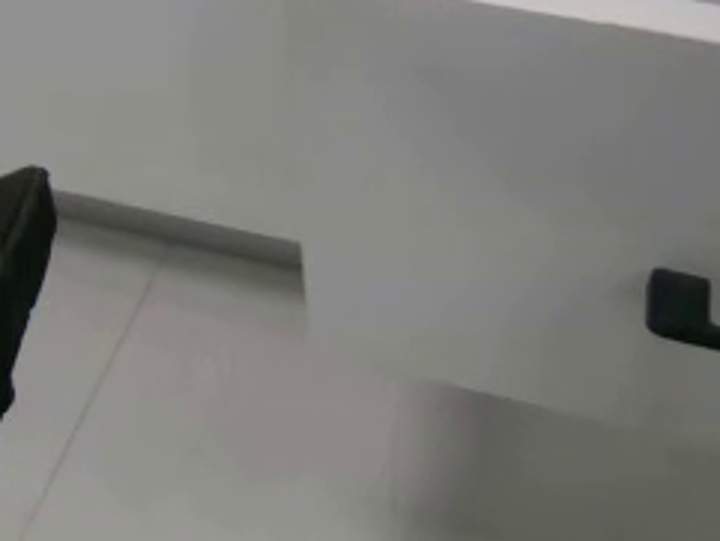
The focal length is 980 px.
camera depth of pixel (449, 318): 399 millimetres
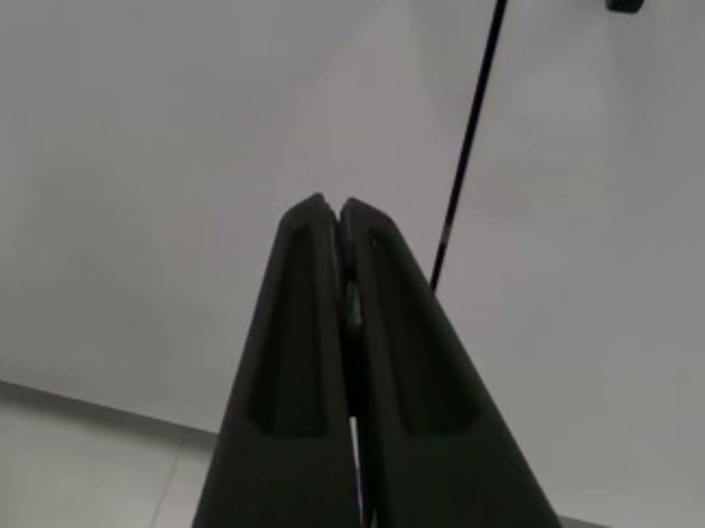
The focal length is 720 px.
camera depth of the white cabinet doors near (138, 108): 374 millimetres
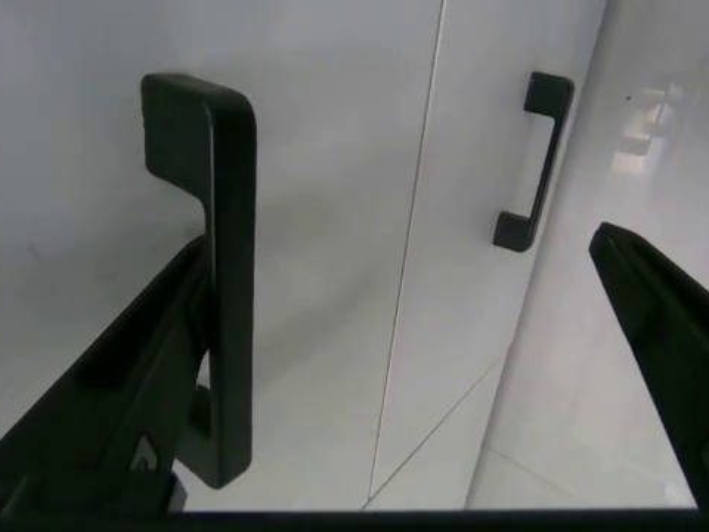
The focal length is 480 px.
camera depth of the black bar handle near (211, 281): 103 millimetres
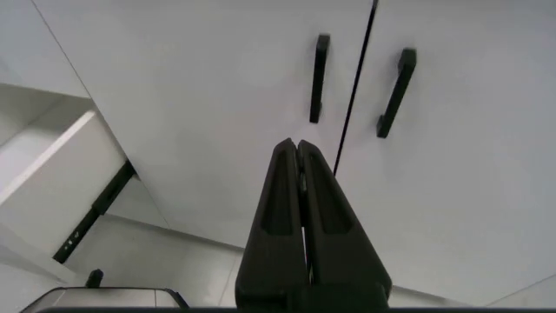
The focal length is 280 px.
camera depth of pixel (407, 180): 413 millimetres
